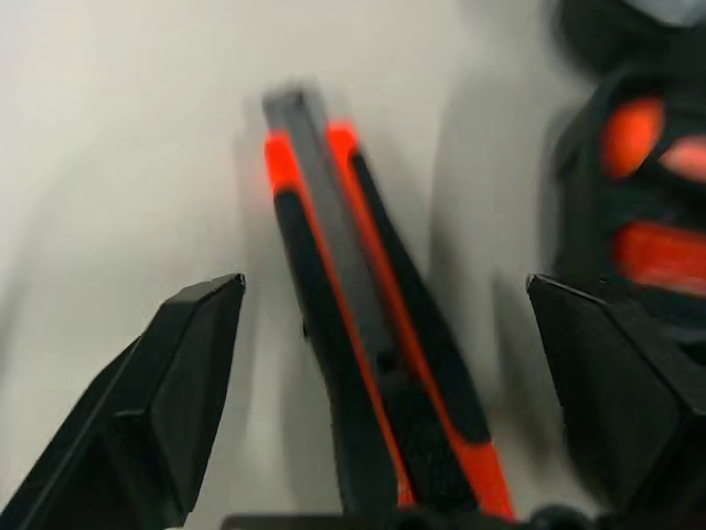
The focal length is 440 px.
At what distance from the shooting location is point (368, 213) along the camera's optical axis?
10.9 centimetres

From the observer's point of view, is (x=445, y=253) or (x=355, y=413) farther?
(x=445, y=253)

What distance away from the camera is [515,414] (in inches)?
4.11

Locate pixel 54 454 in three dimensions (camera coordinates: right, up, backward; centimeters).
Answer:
(-3.8, -2.4, -5.5)

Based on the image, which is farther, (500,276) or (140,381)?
(500,276)

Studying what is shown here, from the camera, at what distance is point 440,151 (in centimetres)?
13.0

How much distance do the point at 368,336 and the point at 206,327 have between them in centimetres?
3.6

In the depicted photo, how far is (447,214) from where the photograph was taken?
0.124 meters

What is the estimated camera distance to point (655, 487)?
0.063 meters

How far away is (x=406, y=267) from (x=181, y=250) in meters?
0.059

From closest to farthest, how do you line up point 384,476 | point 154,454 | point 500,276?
point 154,454 → point 384,476 → point 500,276

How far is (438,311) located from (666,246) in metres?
0.062

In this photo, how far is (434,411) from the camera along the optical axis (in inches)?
3.41

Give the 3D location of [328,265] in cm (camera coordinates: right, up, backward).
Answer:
(-0.6, 0.0, -10.4)

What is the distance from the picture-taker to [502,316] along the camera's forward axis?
0.114m

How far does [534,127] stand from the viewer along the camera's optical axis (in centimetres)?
13.7

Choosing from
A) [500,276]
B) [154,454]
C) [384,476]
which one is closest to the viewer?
[154,454]

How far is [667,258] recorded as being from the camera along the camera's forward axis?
0.355 ft

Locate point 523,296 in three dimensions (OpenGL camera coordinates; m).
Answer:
(0.046, -0.008, -0.117)

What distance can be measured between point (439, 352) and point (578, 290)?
3.2 cm

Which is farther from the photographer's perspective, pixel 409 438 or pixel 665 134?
pixel 665 134

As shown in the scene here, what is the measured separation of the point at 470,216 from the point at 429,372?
1.95 inches

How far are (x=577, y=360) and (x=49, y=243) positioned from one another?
126mm
